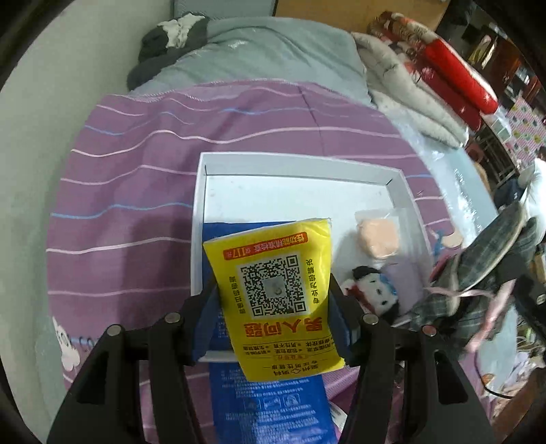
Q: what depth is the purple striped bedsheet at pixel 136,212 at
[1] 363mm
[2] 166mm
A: 2
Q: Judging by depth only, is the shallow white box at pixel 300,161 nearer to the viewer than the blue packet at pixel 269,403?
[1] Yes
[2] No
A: 2
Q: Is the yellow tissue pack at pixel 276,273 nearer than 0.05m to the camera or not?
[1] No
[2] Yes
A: 1
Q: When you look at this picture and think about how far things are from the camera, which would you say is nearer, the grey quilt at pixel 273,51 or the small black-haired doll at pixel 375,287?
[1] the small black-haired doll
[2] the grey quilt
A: 1
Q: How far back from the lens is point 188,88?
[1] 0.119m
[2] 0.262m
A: 2
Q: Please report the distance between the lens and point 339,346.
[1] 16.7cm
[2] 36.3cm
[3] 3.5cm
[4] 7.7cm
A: 4
